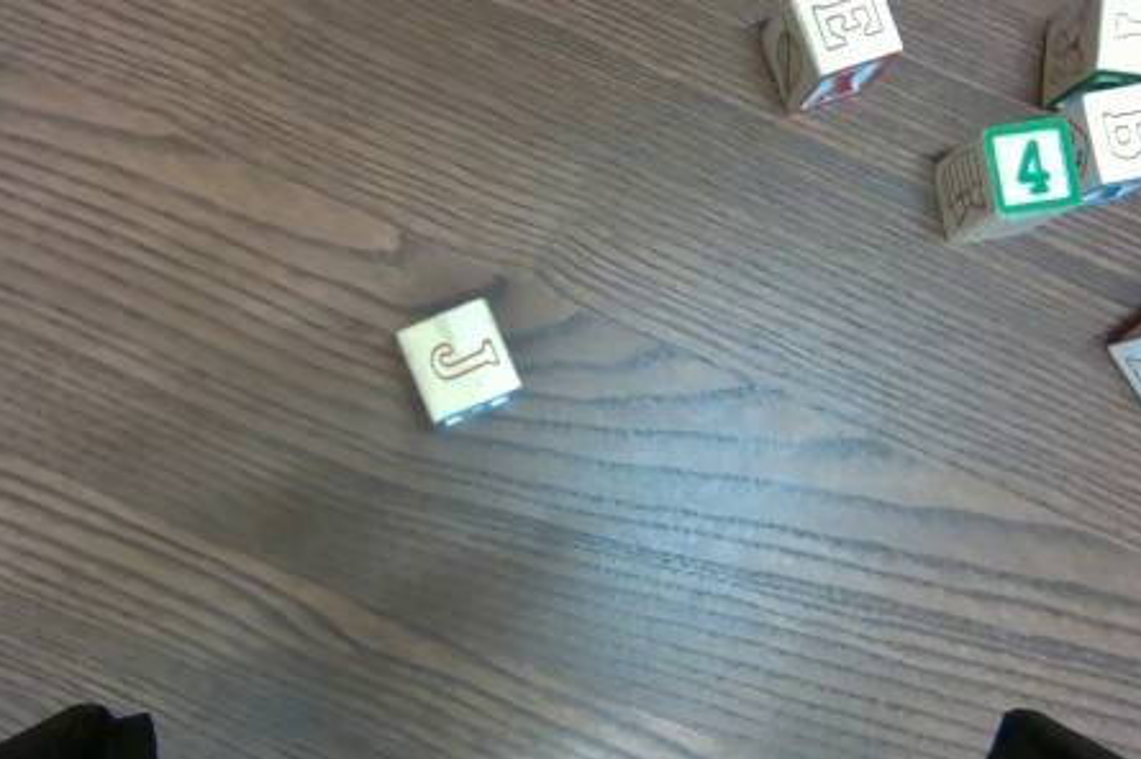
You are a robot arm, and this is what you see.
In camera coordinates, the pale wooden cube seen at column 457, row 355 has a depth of 25.6 cm.
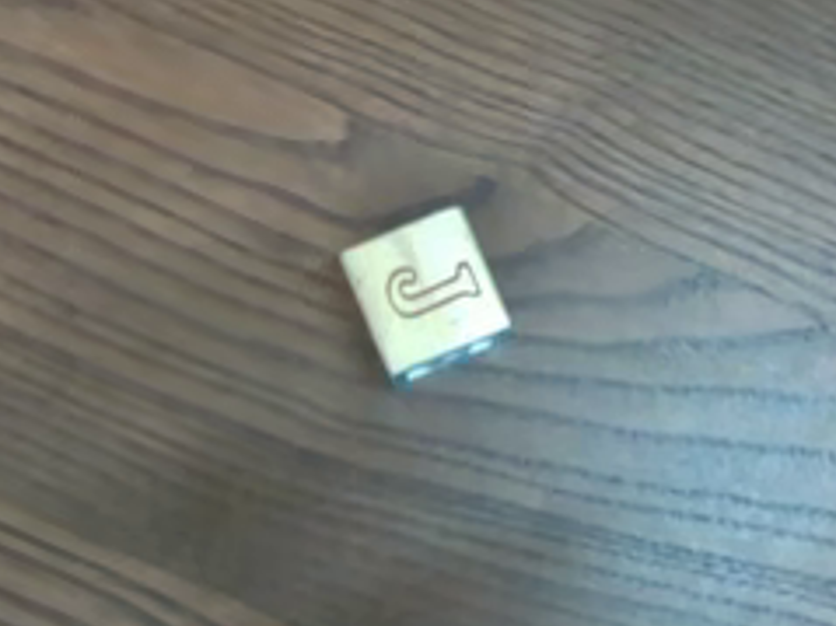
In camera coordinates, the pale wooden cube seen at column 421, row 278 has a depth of 25.5 cm.
